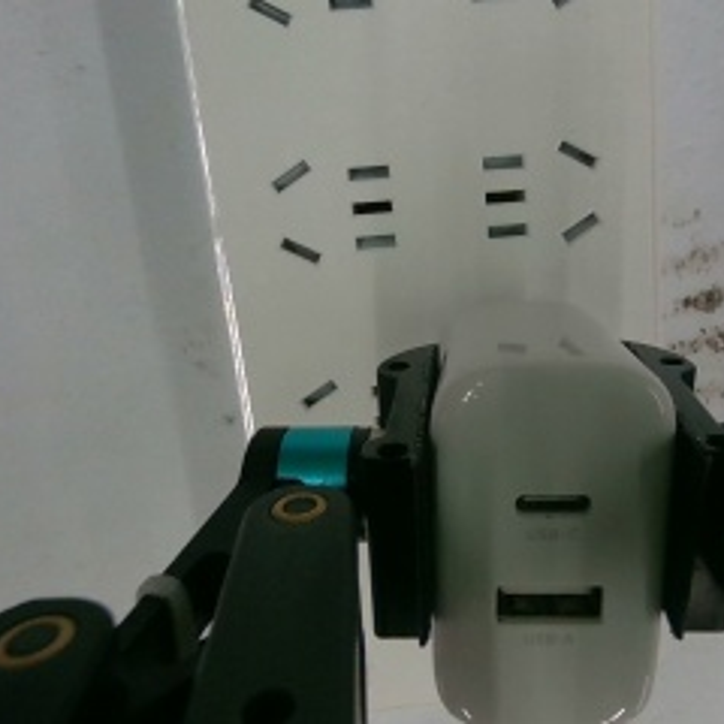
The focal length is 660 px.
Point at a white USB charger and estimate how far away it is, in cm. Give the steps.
Location: (553, 523)
Edge pixels: (438, 512), (662, 512)
Apparent size = 662 − 438 = 224 px
Actual size ≈ 2.8 cm
Distance = focal length × actual size ÷ apparent size = 660 × 2.8 ÷ 224 = 8.2 cm
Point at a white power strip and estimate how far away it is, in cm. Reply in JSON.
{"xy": [426, 194], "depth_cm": 12.3}
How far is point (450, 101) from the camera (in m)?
0.119
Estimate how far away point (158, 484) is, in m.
0.161
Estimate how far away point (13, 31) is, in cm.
13.5
